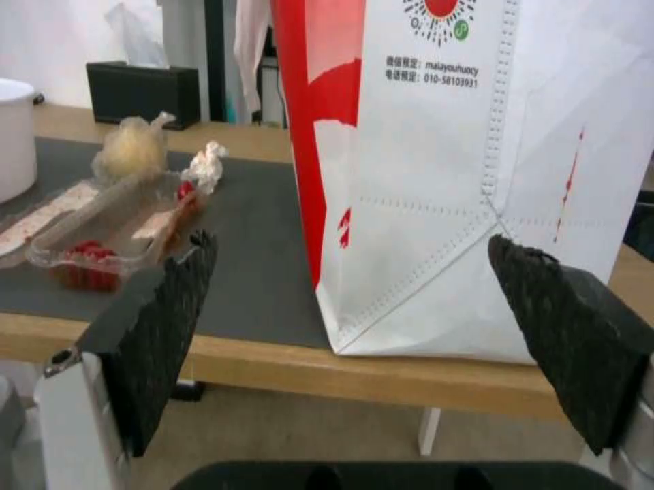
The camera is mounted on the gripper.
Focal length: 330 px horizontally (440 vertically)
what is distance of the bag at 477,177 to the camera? 8.6 inches.
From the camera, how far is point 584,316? 3.3 inches.
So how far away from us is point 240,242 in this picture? 15.3 inches.
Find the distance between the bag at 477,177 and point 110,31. 39.8 inches.
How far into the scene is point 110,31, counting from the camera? 34.1 inches.
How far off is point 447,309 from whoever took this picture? 9.6 inches.
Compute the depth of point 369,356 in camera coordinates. 10.2 inches.
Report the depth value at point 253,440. 45.1 inches.
